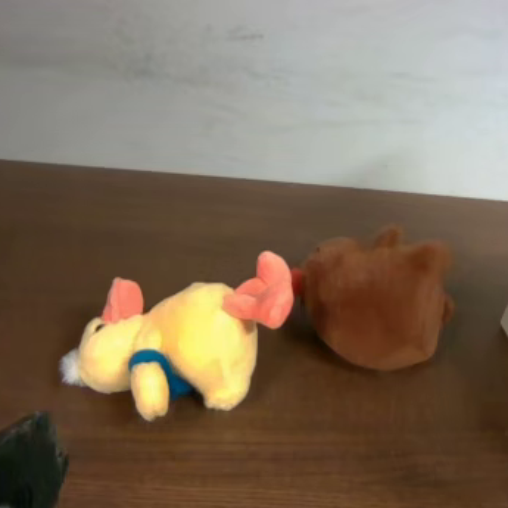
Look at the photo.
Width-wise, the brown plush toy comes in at 9.7 cm.
